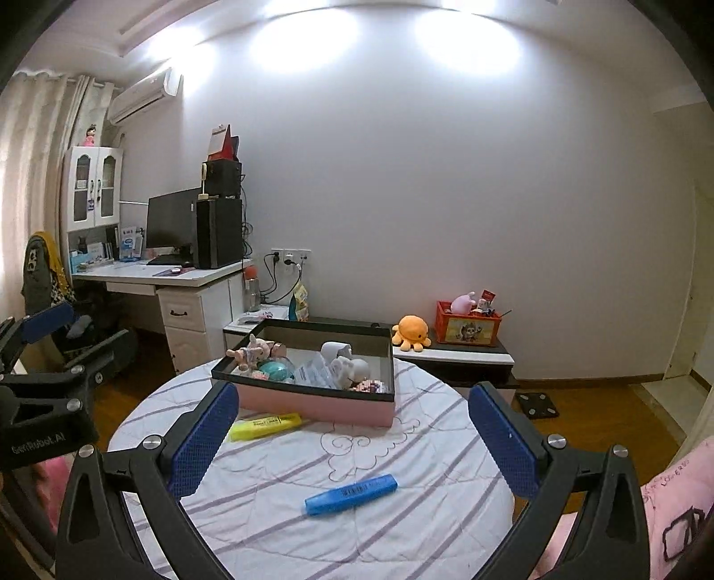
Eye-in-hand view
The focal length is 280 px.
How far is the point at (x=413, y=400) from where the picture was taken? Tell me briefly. It's roughly 1.4 ft from the lens.
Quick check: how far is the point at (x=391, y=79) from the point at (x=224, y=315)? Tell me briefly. Estimated: 5.3 ft.
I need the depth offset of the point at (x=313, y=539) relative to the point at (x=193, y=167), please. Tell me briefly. -4.2 ft.
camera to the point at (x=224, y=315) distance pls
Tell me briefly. Roughly 4.3 ft.
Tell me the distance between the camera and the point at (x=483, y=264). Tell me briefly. Somewhere near 4.6 ft.
